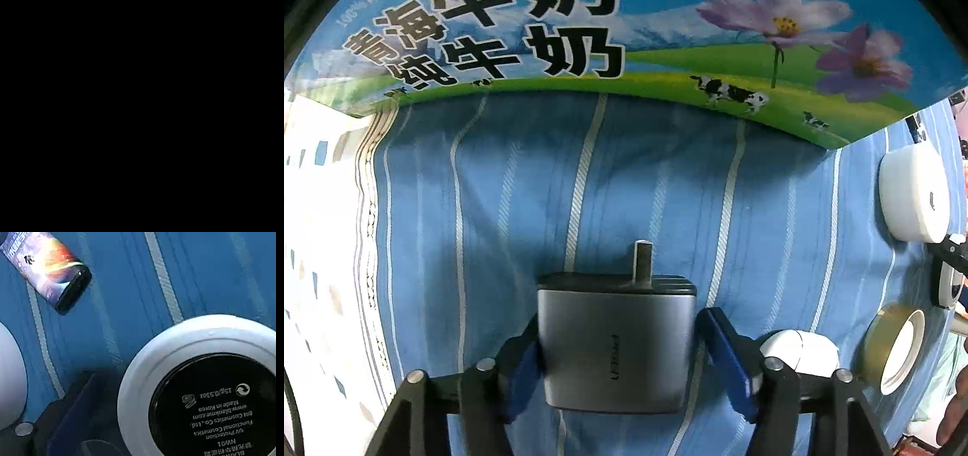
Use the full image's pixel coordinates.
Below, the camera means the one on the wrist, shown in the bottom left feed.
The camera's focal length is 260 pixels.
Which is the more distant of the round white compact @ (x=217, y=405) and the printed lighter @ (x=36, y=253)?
The printed lighter
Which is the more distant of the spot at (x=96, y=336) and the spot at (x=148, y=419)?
The spot at (x=96, y=336)
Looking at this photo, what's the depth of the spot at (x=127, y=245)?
About 12 cm
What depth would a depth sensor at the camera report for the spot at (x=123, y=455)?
About 12 cm
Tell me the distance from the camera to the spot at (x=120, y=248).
About 12 cm
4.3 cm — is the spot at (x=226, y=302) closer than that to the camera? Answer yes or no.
No
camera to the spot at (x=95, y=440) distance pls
About 13 cm
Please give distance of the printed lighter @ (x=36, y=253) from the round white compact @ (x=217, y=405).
About 10 cm
